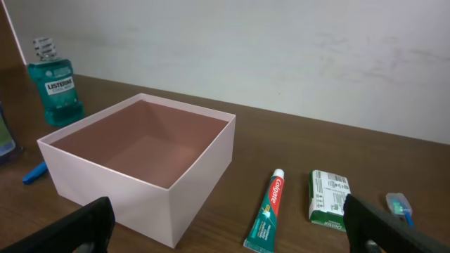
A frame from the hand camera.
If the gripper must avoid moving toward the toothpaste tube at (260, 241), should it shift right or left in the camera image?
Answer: left
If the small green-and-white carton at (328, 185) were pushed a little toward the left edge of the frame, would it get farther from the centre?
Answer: no
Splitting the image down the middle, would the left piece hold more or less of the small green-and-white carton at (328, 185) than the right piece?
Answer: less
